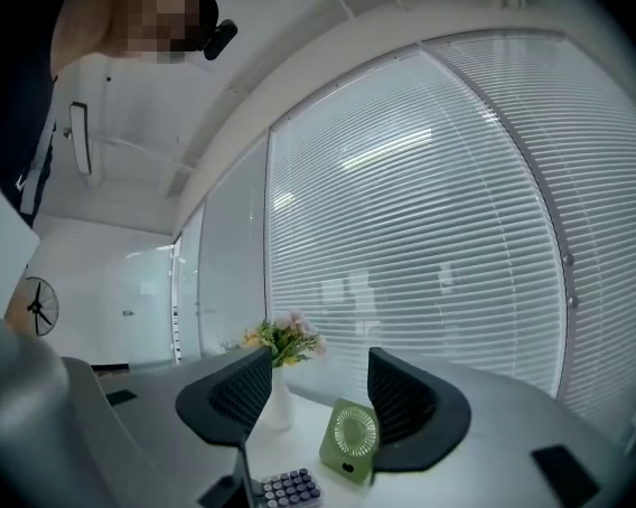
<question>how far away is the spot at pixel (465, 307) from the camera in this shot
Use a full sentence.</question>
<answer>In this image, the depth of the spot at pixel (465, 307) is roughly 13.4 in.</answer>
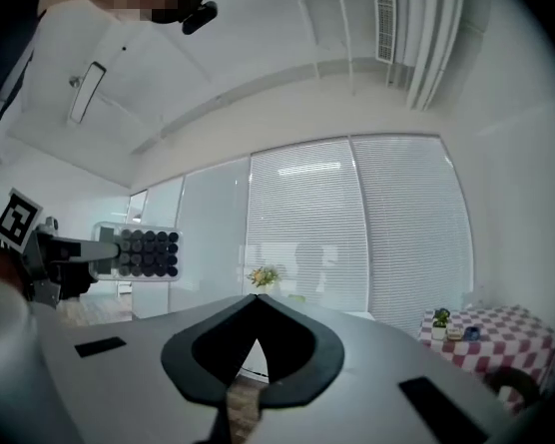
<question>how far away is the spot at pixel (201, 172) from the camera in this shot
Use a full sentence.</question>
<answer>In this image, the depth of the spot at pixel (201, 172) is roughly 69.9 in.</answer>
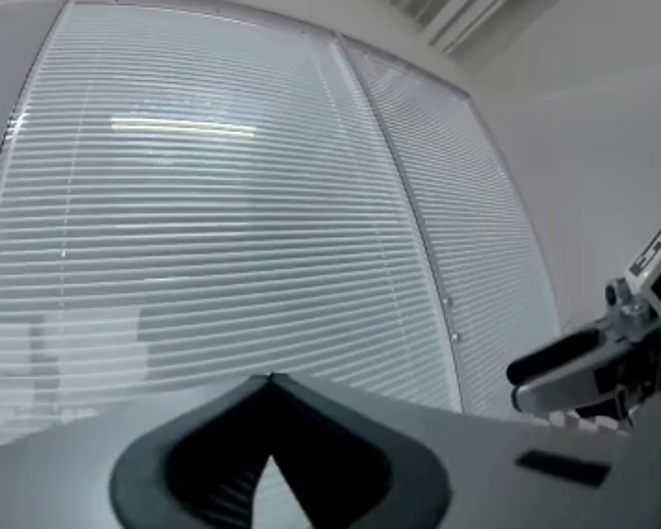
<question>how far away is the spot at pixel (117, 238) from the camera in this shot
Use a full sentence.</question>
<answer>In this image, the depth of the spot at pixel (117, 238) is roughly 15.8 in.</answer>
